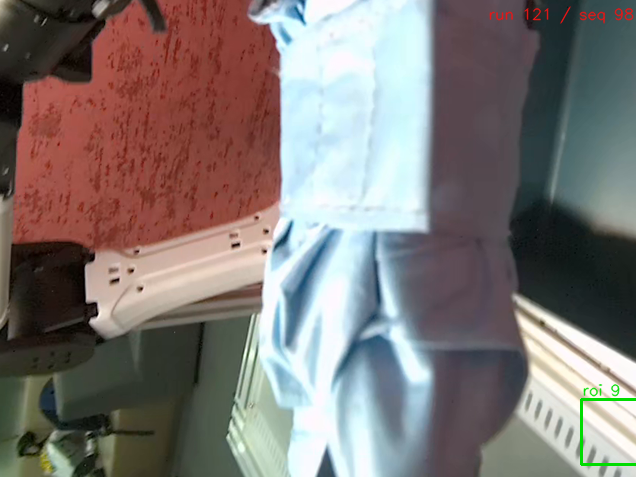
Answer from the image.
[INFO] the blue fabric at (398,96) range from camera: 6.9 centimetres.
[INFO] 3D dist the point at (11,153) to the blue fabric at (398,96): 27.8 centimetres.
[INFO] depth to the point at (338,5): 7.4 centimetres.
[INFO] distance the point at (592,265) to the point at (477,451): 22.1 centimetres.
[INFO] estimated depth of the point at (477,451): 7.3 centimetres.
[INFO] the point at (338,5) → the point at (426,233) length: 3.4 centimetres.
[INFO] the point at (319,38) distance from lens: 7.7 centimetres.
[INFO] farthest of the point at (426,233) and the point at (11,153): The point at (11,153).
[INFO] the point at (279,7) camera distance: 8.3 centimetres.
